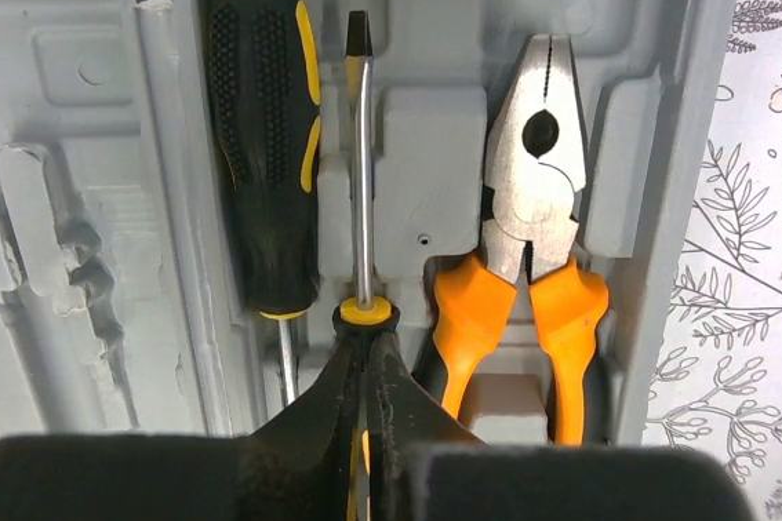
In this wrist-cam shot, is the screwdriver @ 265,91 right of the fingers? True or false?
false

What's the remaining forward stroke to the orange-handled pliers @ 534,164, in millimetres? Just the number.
14

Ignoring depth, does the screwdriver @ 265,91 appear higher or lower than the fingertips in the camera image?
higher

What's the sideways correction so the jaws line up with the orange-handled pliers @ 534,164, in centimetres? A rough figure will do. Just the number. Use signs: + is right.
+4

